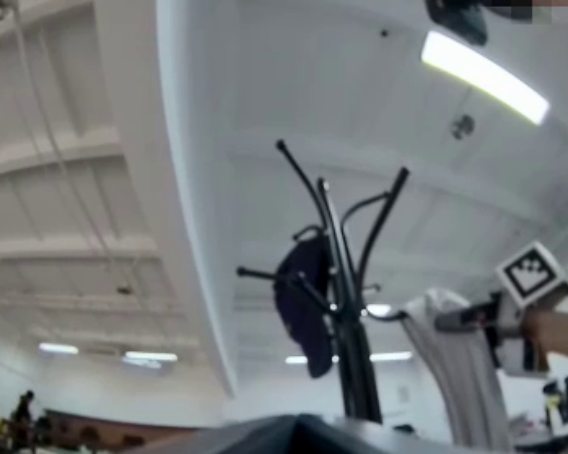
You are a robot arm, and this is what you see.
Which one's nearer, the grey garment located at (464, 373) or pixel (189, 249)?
The grey garment located at (464, 373).

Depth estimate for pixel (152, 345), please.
4.74 m.

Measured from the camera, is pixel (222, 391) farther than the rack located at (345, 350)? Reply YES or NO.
YES.

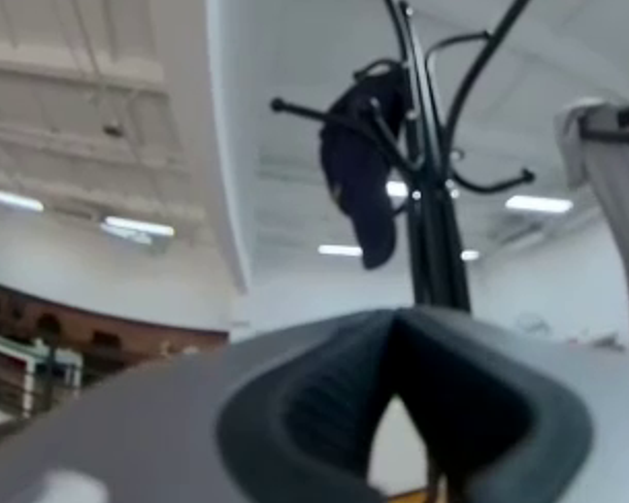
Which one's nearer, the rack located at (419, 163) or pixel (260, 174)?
The rack located at (419, 163).

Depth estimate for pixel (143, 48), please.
2.69 m.

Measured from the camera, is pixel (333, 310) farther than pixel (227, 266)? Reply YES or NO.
YES.

